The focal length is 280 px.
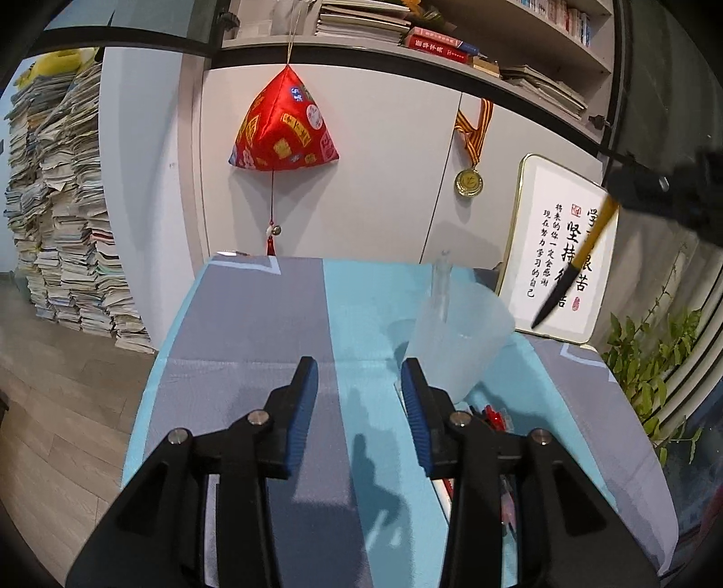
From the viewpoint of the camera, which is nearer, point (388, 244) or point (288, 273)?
point (288, 273)

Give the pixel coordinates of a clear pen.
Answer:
[441, 281]

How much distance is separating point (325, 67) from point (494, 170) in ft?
1.396

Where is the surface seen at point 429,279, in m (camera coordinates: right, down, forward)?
(0.098, -0.023, 0.406)

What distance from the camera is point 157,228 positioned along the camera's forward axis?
0.465 meters

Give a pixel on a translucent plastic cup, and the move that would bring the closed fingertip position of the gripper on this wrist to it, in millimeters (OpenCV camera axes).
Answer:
(457, 335), offset (63, -8, 47)

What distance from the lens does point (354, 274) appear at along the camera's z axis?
384 mm

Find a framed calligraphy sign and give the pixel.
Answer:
[561,253]

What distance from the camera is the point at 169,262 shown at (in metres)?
0.522

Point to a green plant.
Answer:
(651, 362)

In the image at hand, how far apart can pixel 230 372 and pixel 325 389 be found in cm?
8.8

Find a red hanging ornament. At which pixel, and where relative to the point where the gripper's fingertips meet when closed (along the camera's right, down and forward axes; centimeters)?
(285, 127), offset (-11.1, -27.4, 20.2)

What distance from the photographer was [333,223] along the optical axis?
1.936 ft

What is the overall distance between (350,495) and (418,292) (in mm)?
272

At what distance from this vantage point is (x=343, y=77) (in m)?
0.399

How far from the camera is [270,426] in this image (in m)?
0.074

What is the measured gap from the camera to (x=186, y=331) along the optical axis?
0.817 feet

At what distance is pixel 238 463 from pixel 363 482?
151 mm

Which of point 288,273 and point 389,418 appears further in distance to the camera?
point 288,273

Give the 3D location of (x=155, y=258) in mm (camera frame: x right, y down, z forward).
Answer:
(-482, -86, 506)

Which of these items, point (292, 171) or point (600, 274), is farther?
point (292, 171)

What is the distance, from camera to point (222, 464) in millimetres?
54
